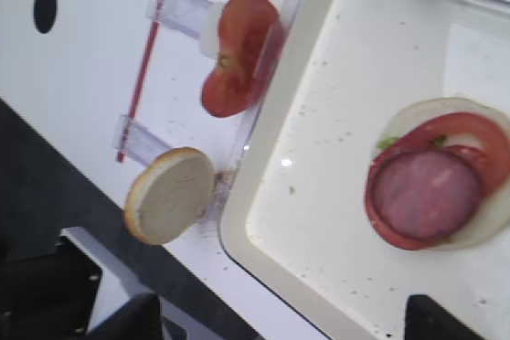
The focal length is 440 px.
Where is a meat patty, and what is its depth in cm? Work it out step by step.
Location: (426, 196)
Edges: (389, 160), (462, 226)
Span in the image = √((462 - 389)² + (226 - 160)²) = 98 px
True span ≈ 5.6 cm
Distance from the camera = focal length × true span / span in the image = 440 × 5.6 / 98 = 25.1 cm
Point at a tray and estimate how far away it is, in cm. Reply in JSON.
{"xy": [361, 59], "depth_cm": 31.2}
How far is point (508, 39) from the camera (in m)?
0.26
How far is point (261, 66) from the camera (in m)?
0.33
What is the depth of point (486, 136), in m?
0.25
